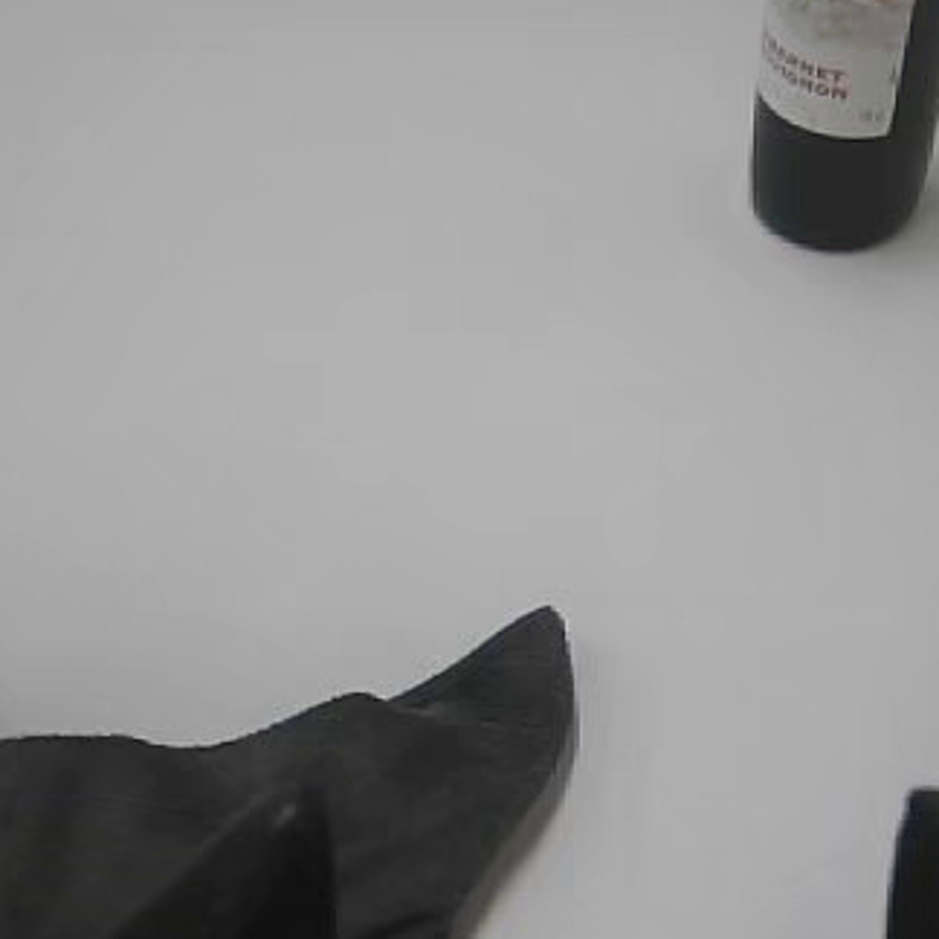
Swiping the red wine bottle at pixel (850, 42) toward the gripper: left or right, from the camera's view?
left
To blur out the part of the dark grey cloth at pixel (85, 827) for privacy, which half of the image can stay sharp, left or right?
right
